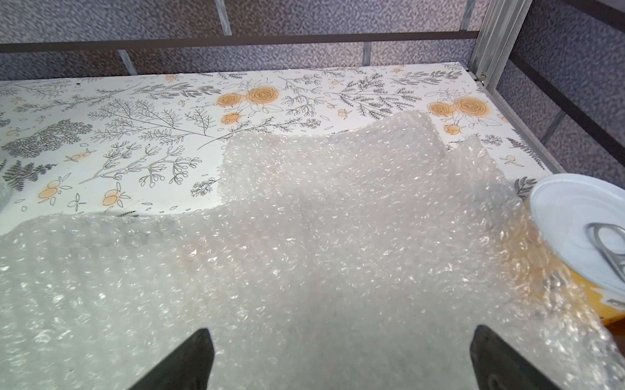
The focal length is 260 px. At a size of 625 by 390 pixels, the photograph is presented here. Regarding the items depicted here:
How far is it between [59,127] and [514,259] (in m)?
0.443

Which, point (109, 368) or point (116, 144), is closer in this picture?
point (109, 368)

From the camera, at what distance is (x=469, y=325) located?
0.425ft

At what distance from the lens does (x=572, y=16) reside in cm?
27.9

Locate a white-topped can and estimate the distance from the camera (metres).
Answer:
(611, 236), 0.123 metres

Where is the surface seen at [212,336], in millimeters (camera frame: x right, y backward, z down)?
(-56, -156, 76)

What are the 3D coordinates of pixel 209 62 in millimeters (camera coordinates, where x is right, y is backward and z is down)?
(-156, -422, -191)

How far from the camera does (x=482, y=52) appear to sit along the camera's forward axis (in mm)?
397

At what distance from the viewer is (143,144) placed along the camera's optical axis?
29.2cm

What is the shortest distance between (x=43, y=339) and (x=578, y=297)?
296mm

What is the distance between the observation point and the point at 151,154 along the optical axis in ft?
0.924

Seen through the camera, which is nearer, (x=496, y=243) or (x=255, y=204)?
(x=496, y=243)

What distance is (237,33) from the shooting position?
39.8cm

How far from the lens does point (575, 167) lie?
287 millimetres

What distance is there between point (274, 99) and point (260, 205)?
0.173m

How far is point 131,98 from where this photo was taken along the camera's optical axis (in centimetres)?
35.2

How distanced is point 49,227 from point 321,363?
221 mm

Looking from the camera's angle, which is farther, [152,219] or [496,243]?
[152,219]
